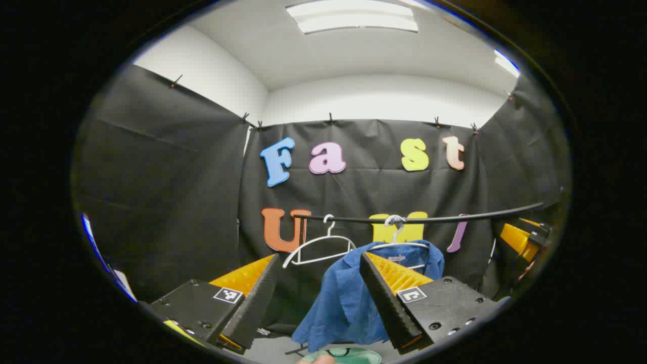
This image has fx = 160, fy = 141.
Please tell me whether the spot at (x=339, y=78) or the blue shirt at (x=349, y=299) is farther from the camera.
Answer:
The spot at (x=339, y=78) is the more distant one.
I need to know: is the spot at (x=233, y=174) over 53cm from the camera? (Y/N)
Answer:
Y
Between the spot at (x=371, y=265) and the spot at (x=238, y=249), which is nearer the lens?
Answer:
The spot at (x=371, y=265) is closest.
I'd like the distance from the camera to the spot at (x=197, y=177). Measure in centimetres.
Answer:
The camera is 68.1cm from the spot at (x=197, y=177).
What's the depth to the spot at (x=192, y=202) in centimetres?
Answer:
About 63.1cm.
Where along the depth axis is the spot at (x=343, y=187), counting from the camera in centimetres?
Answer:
89.8cm or so.
